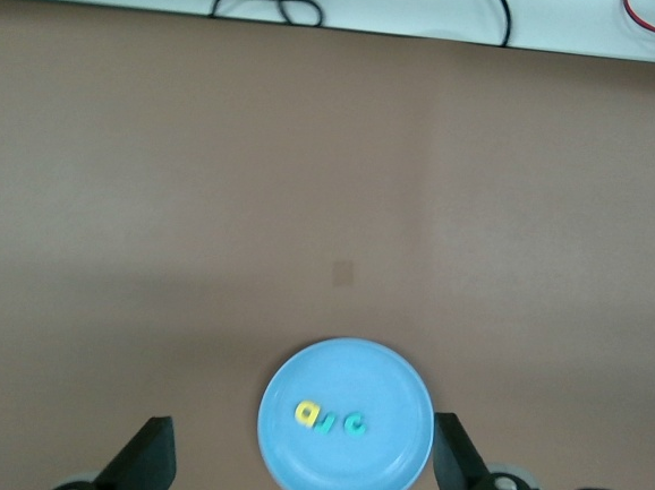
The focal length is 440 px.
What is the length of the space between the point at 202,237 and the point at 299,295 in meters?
0.133

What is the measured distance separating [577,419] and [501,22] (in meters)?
0.473

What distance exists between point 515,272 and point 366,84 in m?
0.280

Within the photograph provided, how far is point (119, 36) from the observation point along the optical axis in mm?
524

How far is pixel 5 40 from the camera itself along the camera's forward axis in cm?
52.7

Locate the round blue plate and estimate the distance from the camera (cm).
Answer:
(388,464), 49.8 cm

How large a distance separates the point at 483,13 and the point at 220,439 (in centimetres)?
58.5

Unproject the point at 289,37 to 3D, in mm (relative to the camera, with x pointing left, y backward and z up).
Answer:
(44, -519, 242)

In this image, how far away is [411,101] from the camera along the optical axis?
0.515 meters

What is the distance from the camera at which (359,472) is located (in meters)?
0.500

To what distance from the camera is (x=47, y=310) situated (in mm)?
519

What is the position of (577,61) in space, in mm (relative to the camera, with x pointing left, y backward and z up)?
(-292, -511, 214)

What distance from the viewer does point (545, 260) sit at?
508 millimetres

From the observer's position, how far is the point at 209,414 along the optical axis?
1.680ft

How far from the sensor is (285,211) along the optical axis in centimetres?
51.5
